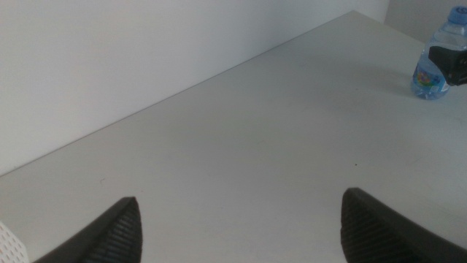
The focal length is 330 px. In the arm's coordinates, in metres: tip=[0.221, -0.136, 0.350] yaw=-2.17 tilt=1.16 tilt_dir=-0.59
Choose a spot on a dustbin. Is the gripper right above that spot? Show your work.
Dustbin: at (8, 245)
Going straight down, the gripper lands: below the image
Gap right in the image: about -0.303 m
Gap up in the image: about 0.140 m
Image right, in the arm's axes = (cos(yaw), sin(yaw)) = (cos(-2.17), sin(-2.17)) = (-0.564, -0.826)
Image up, in the arm's axes = (-sin(yaw), cos(yaw)) = (0.826, -0.564)
Move = gap right * image right + gap up * image up = -0.303 * (-0.564, -0.826) + 0.140 * (0.826, -0.564) = (0.287, 0.171) m
New position = tip + move = (0.221, -0.136) + (0.287, 0.171) = (0.508, 0.035) m
Length of the move = sqrt(0.287^2 + 0.171^2) = 0.334 m
Lined up (within 0.02 m)? 0.334 >= 0.02, so no
